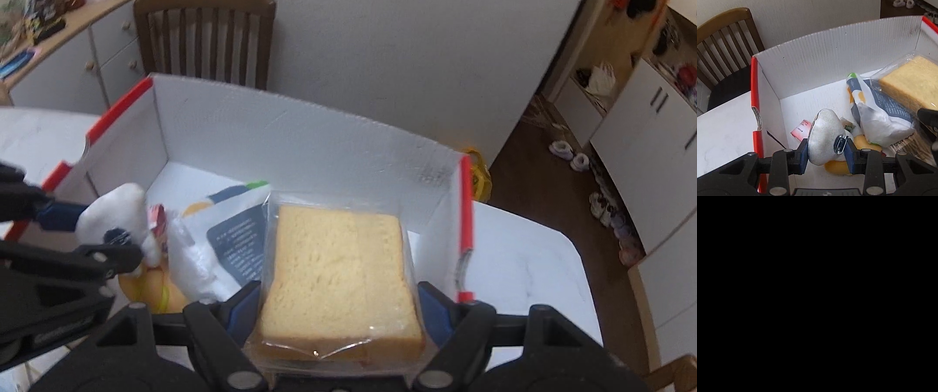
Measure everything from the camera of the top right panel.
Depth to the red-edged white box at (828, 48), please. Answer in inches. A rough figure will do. 9 in
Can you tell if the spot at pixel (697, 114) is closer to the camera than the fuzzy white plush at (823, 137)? no
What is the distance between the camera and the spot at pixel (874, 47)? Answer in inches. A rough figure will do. 10 in
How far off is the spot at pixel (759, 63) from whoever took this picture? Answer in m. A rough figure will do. 0.22 m
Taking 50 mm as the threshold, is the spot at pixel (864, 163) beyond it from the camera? yes
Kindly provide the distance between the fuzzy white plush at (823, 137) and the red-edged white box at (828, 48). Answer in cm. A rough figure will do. 15 cm
